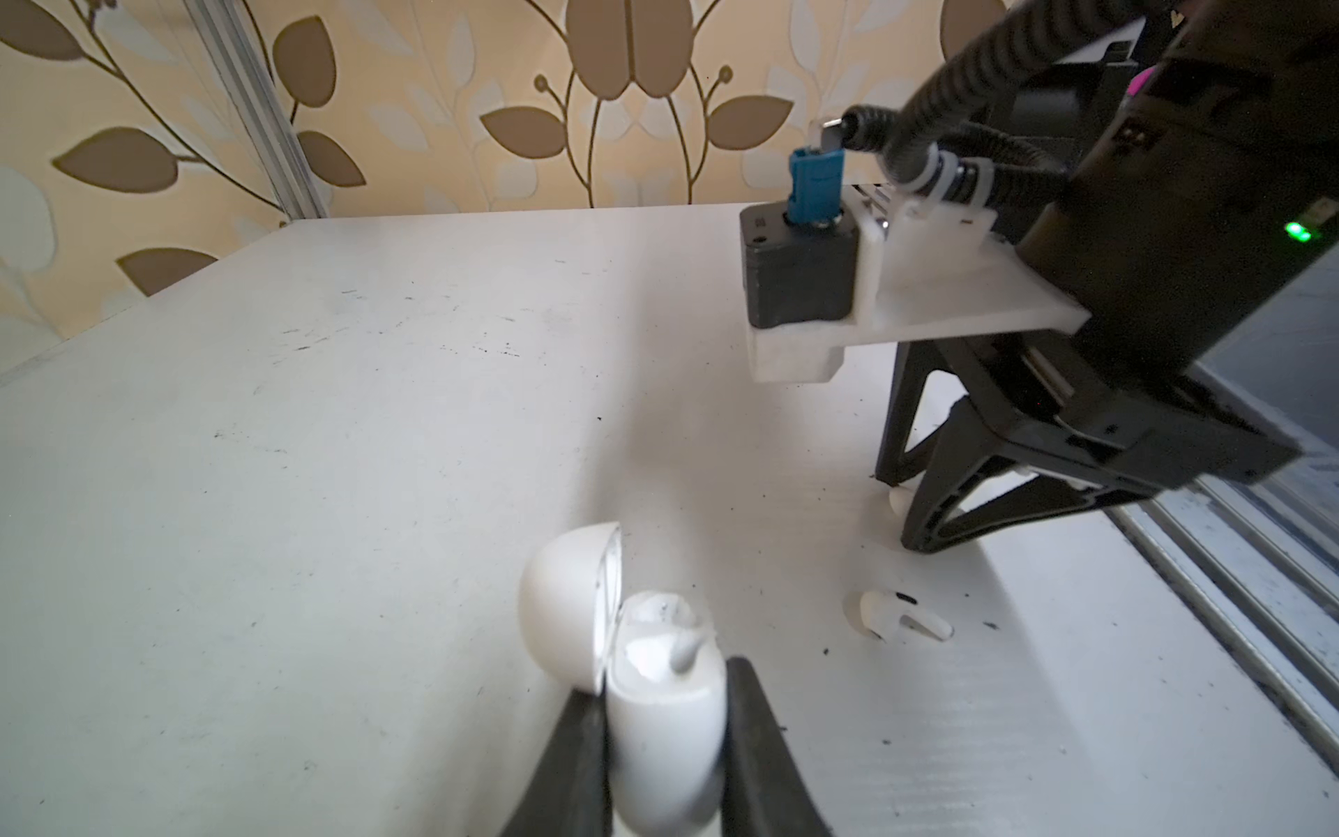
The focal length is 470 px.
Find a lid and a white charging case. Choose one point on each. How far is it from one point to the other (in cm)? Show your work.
Lid: at (569, 597), depth ≈ 8.1 cm
White charging case: at (634, 652), depth ≈ 7.7 cm
Offset across the image ≈ 1.4 cm
Depth offset = 8.1 − 7.7 = 0.4 cm
Distance = √(offset across the image² + depth offset²) = √(1.4² + 0.4²) = 1.5 cm
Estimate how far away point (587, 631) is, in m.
0.078
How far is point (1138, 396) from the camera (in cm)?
11.4
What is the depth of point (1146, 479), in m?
0.127
